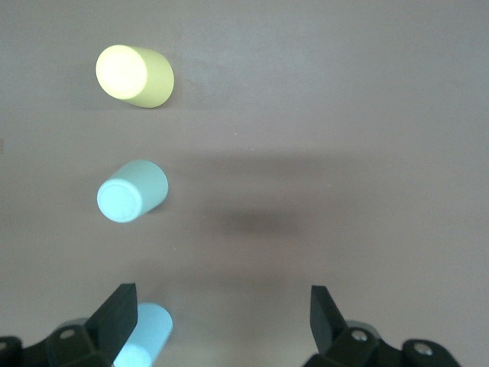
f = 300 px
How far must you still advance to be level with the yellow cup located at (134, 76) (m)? 0.178 m.
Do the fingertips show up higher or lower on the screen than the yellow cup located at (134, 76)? Lower.
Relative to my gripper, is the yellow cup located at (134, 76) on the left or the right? Left.
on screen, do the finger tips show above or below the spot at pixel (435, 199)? Below.
